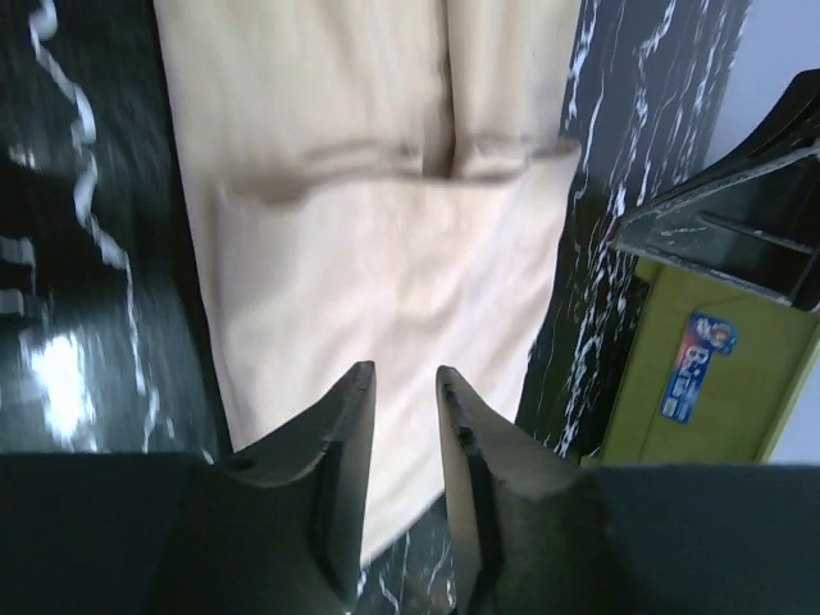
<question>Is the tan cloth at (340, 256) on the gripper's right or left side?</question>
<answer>left</answer>
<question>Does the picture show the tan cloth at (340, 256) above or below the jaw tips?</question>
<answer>above</answer>
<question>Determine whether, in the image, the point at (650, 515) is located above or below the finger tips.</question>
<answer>below</answer>
